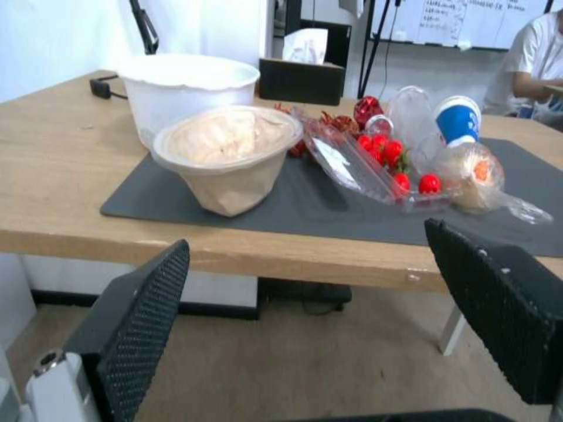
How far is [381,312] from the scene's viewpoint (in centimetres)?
126.2

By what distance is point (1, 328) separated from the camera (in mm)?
958

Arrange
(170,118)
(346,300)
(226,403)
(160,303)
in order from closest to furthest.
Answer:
(160,303)
(170,118)
(226,403)
(346,300)

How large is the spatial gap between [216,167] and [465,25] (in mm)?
2860

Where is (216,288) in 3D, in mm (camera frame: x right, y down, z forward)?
(-257, 210, 1106)

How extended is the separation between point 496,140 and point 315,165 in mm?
460

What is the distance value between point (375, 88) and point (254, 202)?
2.742 metres

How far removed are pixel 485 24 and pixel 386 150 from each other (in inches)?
106.34

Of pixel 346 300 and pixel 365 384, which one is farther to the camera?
pixel 346 300

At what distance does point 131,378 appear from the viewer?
0.253 feet

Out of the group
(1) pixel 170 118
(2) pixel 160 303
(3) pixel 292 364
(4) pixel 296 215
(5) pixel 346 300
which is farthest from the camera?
(5) pixel 346 300

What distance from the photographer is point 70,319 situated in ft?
3.552

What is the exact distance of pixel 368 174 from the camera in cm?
37.9

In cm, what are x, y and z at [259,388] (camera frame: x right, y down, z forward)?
(-7.7, 43.4, 95.7)

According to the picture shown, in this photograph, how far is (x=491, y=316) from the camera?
0.080 m

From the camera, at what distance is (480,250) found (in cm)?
8.6

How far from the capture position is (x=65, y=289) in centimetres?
110.6

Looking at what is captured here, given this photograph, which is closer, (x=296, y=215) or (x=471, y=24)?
(x=296, y=215)

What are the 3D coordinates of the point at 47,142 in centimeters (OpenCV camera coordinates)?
(-35.5, -8.5, 42.5)

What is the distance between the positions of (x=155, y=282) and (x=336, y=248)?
0.230 meters

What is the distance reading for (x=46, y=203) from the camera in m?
0.310

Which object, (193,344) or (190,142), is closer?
(190,142)

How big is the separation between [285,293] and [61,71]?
0.940 metres
